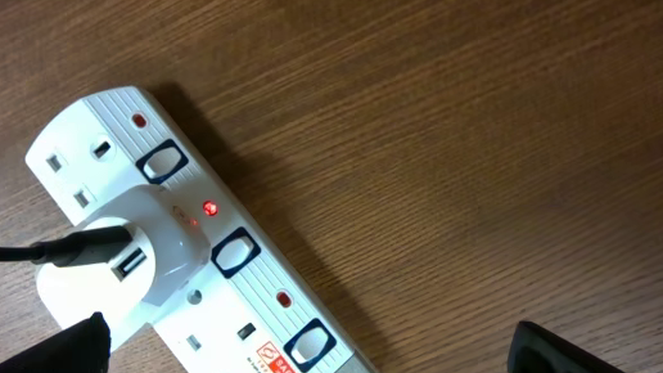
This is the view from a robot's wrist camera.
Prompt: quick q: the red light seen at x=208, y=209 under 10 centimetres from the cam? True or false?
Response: False

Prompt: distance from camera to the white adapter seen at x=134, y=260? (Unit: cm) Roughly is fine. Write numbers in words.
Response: Fifteen centimetres

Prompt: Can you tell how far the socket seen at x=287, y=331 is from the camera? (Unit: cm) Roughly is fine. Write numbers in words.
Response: Nineteen centimetres

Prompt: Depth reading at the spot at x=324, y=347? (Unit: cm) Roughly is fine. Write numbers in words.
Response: Nineteen centimetres

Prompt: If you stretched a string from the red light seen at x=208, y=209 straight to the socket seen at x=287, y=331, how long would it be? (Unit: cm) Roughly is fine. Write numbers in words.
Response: Seven centimetres

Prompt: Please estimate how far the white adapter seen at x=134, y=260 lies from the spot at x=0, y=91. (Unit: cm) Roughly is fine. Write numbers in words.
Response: Fifteen centimetres

